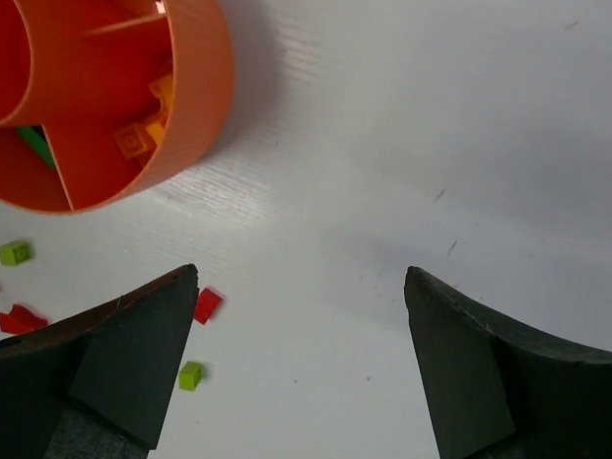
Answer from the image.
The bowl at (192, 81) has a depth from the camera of 16.6 cm.
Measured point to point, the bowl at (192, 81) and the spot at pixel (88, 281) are 22.7 cm apart.
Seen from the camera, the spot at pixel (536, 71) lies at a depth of 21.6 cm.
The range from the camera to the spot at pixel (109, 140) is 20.8 cm.
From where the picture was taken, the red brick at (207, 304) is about 29.6 cm away.
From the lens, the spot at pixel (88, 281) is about 31.9 cm away.
